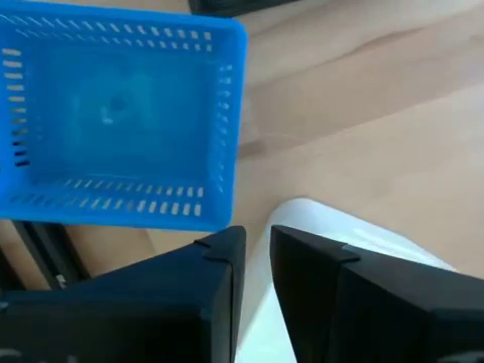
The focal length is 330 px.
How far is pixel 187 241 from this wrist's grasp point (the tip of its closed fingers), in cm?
15.3

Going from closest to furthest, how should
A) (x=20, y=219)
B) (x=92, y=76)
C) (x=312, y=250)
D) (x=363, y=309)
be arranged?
(x=363, y=309) → (x=312, y=250) → (x=20, y=219) → (x=92, y=76)

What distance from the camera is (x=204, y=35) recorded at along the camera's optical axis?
173mm

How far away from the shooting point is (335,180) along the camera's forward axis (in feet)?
0.810

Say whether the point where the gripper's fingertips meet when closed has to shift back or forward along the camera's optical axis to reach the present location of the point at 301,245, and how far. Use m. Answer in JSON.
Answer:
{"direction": "back", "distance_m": 0.029}

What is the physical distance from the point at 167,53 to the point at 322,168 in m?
0.134

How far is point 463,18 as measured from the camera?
22.1 cm

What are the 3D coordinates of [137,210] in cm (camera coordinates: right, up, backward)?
(-6.3, -1.7, -19.3)

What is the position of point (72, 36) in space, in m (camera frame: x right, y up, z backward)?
(-0.101, 0.086, -0.189)

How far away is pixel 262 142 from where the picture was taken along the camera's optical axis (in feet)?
0.768

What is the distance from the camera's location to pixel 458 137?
0.245 meters

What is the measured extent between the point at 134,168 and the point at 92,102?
5.2cm

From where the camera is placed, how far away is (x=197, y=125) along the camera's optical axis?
224 millimetres

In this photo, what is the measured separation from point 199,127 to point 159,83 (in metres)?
0.038

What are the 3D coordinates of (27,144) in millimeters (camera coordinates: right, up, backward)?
(-146, 25, -216)

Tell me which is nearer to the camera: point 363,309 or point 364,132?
point 363,309

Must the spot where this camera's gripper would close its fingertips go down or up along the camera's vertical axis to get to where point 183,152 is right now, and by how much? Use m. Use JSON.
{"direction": "up", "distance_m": 0.040}

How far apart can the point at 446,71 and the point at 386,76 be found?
0.138 feet

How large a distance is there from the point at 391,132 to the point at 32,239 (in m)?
0.269

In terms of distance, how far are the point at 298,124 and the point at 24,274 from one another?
0.239 metres

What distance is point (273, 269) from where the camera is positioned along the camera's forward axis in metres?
0.103

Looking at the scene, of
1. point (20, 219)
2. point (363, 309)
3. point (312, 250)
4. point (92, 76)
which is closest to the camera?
point (363, 309)

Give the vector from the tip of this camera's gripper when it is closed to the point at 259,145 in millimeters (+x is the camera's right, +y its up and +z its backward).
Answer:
(7, 46, -125)

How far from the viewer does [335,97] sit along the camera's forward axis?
22.9cm

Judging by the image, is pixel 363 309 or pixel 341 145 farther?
pixel 341 145

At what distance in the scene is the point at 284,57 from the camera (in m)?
0.219

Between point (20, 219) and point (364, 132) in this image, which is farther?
point (364, 132)
